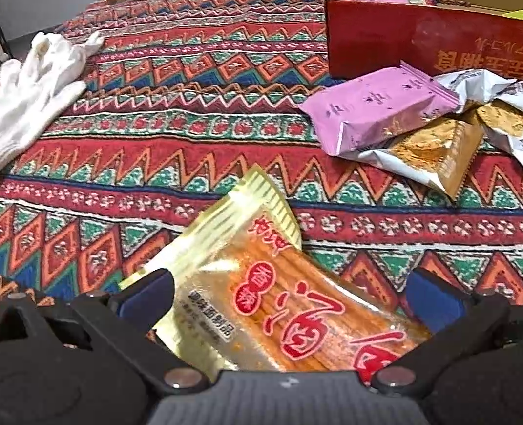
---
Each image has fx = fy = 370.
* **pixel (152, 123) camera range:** 0.269 meters
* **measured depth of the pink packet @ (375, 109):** 0.204 meters
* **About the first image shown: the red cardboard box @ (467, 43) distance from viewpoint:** 0.224 meters
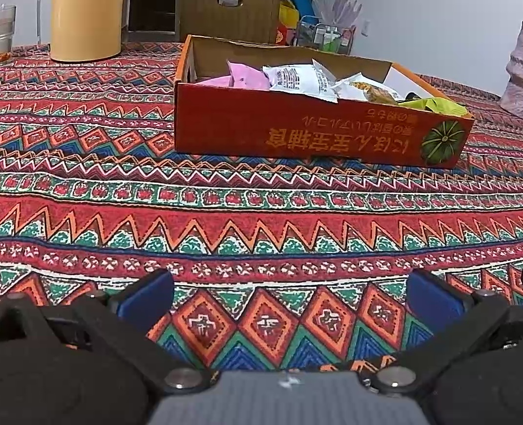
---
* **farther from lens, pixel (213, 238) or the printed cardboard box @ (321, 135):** the printed cardboard box @ (321, 135)
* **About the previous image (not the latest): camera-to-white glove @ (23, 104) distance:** 0.312 meters
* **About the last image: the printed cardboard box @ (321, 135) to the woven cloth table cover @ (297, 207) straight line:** 0.089 meters
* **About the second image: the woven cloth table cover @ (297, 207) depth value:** 0.294 meters
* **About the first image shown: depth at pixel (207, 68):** 0.314 meters
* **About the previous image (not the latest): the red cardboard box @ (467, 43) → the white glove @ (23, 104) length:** 0.419 meters
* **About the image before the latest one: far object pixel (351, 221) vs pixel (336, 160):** pixel (336, 160)
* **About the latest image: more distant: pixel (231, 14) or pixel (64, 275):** pixel (231, 14)
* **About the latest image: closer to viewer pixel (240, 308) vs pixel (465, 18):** pixel (240, 308)
